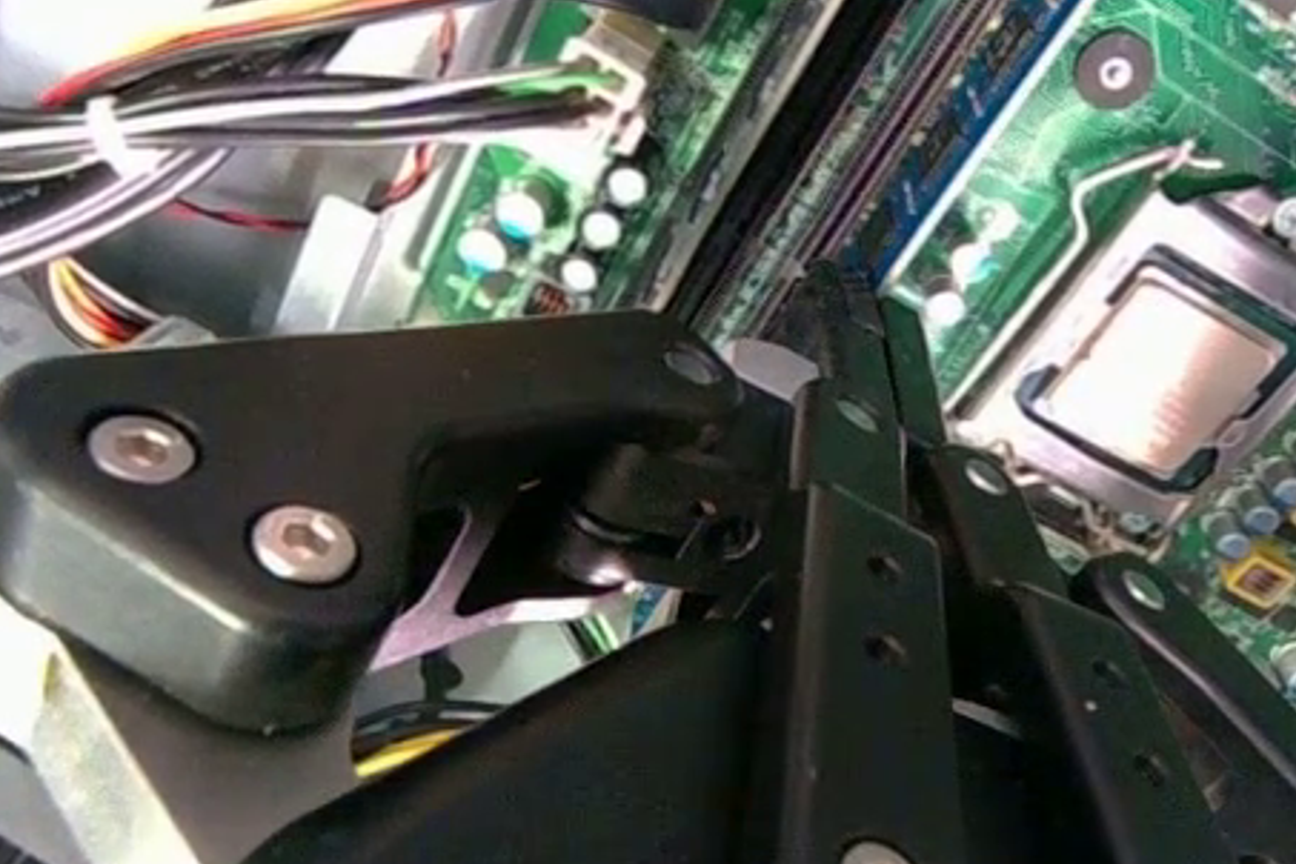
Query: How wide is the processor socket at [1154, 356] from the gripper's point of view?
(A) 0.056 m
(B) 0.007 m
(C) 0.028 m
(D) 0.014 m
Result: A
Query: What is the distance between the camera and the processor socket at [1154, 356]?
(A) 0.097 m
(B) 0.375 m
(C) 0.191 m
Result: C
